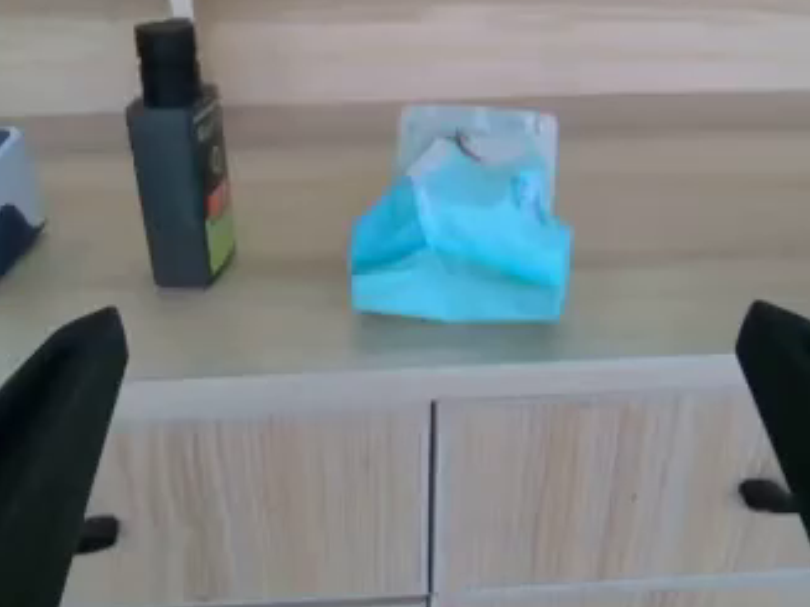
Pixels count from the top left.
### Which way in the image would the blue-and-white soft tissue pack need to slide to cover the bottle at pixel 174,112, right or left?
left

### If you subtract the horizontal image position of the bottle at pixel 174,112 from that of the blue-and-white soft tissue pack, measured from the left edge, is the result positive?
yes

